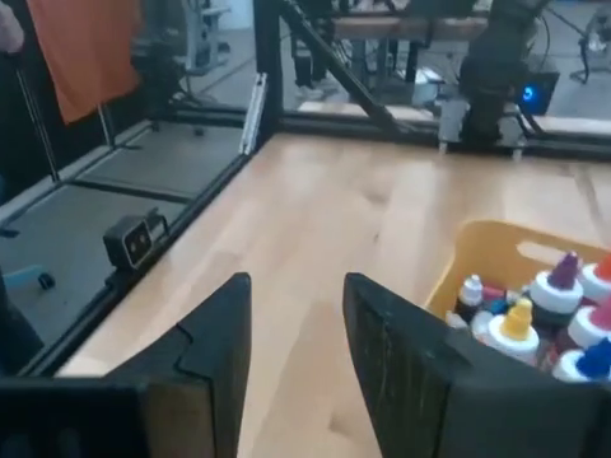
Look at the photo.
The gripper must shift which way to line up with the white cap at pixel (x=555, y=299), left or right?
Right
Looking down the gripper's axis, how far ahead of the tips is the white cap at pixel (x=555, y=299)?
14 cm
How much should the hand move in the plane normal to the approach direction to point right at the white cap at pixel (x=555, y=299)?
19 cm right, then 8 cm down
